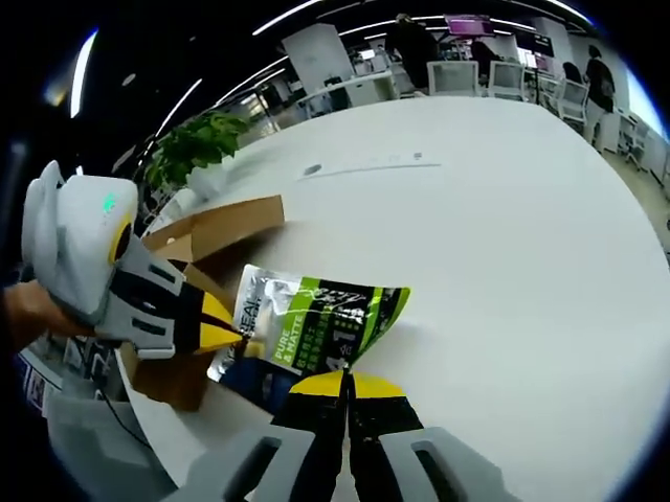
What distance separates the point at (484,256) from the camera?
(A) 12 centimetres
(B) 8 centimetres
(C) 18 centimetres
(C)
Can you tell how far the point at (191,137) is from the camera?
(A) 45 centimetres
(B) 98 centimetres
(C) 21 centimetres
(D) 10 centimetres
(A)
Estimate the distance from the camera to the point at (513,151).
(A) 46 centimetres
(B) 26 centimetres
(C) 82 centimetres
(B)
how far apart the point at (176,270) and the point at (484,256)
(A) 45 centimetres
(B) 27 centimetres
(B)
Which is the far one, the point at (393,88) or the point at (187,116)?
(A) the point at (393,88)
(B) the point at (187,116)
(B)
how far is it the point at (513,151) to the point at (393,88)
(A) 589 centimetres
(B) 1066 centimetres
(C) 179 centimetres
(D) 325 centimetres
(D)
